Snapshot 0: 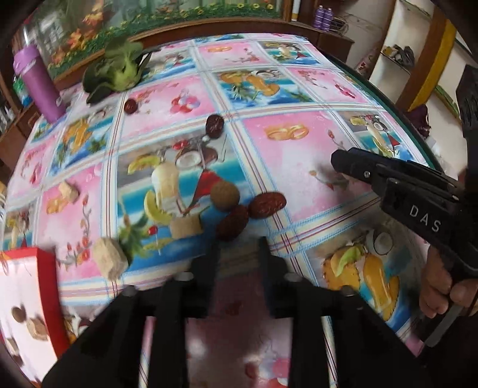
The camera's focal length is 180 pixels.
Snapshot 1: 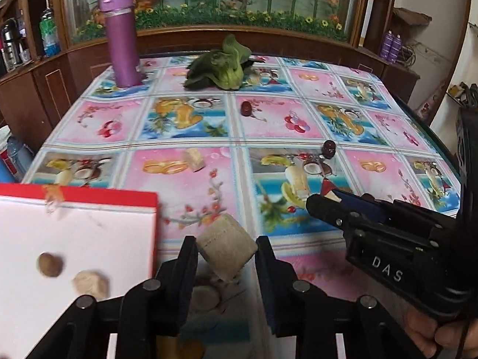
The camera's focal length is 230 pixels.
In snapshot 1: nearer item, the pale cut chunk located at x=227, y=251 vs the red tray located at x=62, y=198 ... the pale cut chunk
